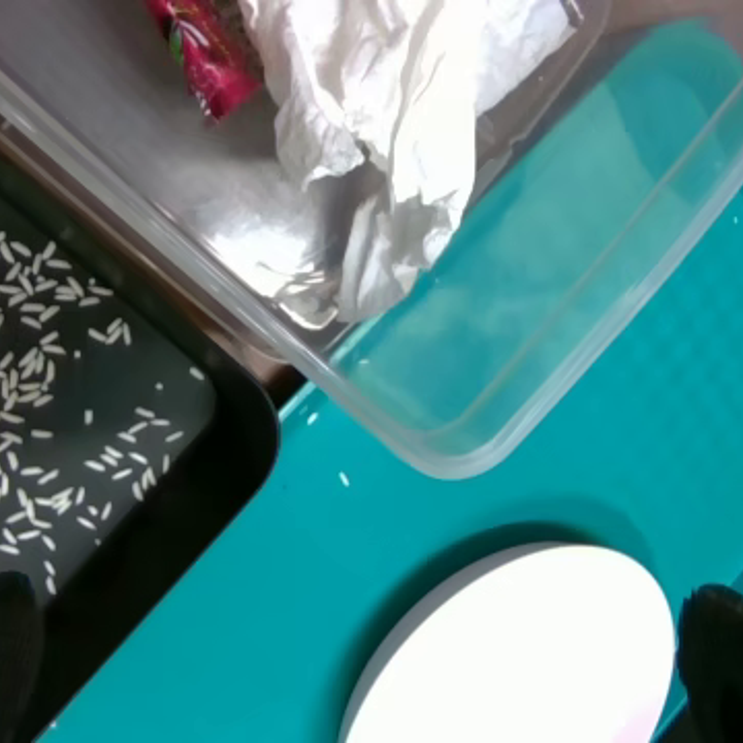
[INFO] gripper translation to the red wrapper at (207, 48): left by 36 millimeters, then up by 72 millimeters, then forward by 106 millimeters
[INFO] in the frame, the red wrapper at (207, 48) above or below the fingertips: above
